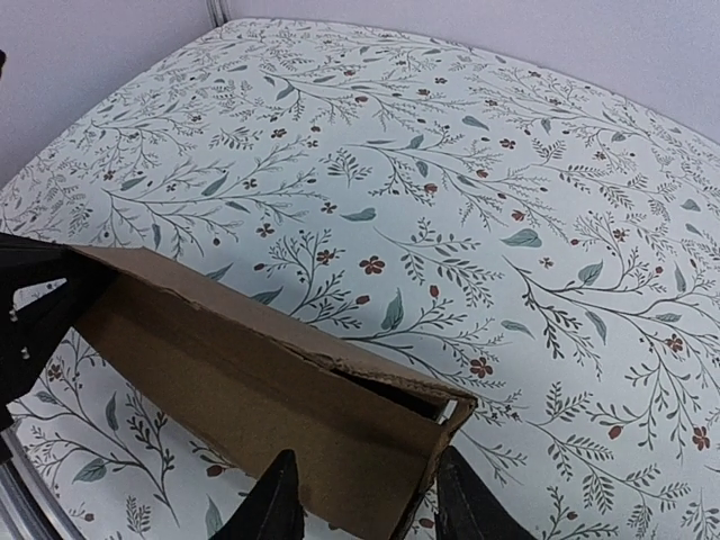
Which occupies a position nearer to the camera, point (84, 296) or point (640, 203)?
point (84, 296)

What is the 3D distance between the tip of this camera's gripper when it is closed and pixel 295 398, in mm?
43

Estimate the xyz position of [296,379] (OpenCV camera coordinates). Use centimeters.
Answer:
(-2.3, 4.0, 13.1)

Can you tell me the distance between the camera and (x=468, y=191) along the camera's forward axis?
31.5 cm

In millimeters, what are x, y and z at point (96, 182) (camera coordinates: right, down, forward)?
(-309, -98, 365)

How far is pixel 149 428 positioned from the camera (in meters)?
0.211

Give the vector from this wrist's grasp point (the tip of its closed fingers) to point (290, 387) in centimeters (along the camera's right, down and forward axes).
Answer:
(-2.6, -1.0, 3.7)

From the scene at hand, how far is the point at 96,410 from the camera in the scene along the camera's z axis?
216 mm

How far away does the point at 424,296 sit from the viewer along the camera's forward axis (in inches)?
10.20

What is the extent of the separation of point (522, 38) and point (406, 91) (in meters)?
0.220

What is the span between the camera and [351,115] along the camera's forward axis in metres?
0.392

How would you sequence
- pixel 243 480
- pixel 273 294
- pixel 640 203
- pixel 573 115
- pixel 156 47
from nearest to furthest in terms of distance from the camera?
pixel 243 480 < pixel 273 294 < pixel 640 203 < pixel 573 115 < pixel 156 47

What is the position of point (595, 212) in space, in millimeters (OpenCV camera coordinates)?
(209, -50, 297)

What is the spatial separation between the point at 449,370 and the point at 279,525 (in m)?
0.180

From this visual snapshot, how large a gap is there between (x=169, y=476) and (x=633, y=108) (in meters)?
0.642

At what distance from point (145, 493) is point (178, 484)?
0.084ft

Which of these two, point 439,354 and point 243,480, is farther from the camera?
point 439,354

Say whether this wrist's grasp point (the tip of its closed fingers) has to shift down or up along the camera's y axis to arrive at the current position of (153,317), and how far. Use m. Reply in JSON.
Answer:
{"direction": "up", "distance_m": 0.031}

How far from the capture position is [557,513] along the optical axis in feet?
0.554

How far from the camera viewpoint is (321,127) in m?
0.380

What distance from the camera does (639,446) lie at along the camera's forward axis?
0.601 feet

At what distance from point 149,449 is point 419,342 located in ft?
0.626

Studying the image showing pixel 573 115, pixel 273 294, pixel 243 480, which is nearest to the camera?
pixel 243 480

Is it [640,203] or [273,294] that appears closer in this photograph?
[273,294]

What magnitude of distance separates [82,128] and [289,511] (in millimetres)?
622

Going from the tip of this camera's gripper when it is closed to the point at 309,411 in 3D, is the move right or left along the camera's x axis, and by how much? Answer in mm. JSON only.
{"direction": "left", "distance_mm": 19}

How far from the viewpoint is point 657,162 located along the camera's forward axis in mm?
338
